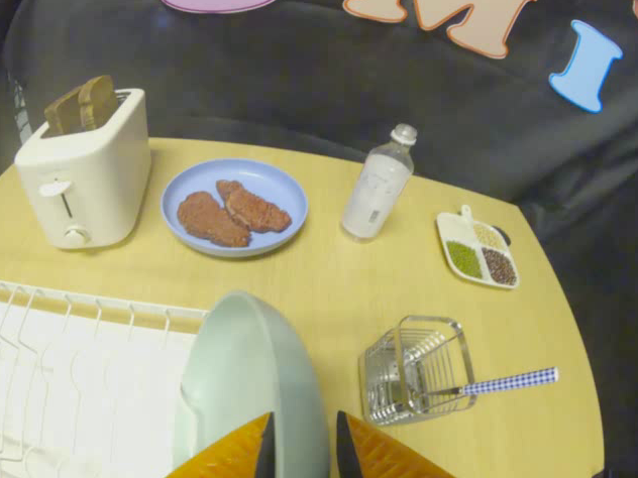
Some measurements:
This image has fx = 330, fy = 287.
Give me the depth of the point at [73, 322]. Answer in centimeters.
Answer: 29.1 centimeters or so.
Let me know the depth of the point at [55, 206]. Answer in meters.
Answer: Around 0.301 meters.
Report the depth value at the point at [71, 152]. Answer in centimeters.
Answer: The depth is 27.2 centimeters.
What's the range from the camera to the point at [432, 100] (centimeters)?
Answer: 64.6 centimeters.
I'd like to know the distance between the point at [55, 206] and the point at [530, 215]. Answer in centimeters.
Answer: I get 103.4 centimeters.
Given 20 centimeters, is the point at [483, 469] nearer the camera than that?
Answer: nope
